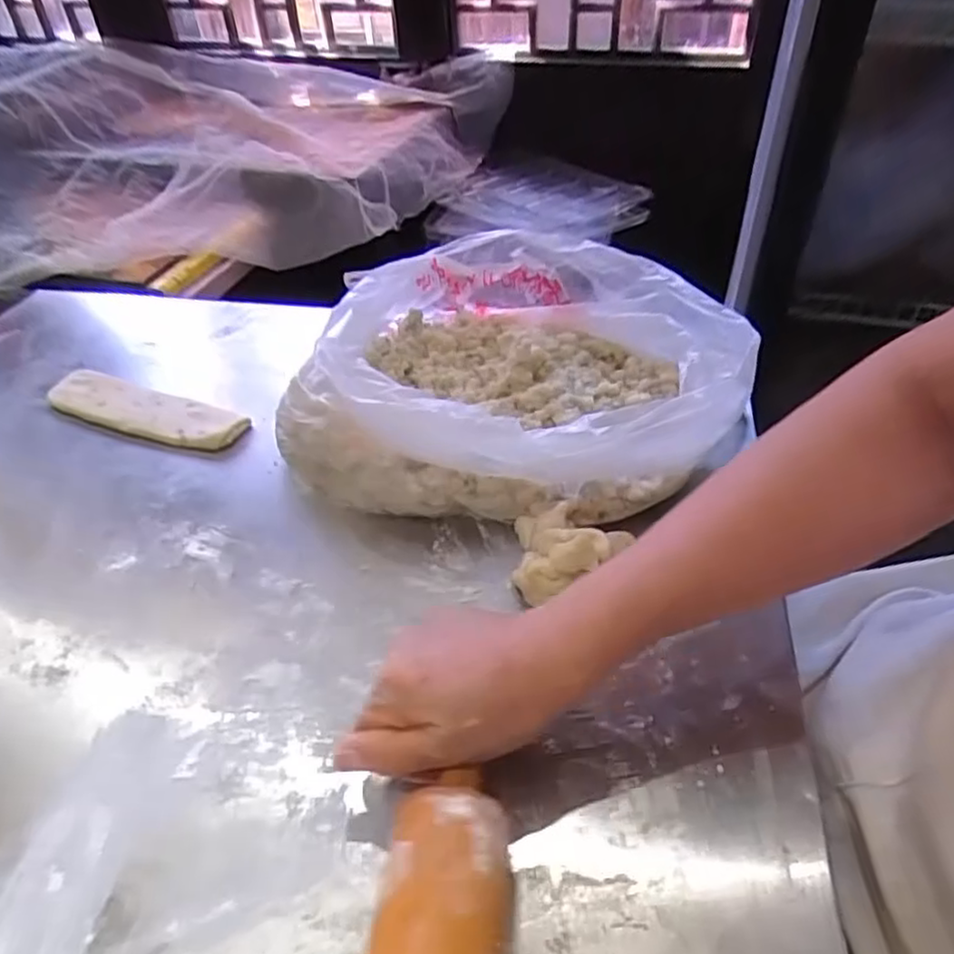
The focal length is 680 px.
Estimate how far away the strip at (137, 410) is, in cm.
61.6
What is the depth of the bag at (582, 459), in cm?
54.0
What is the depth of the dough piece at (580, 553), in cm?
46.2
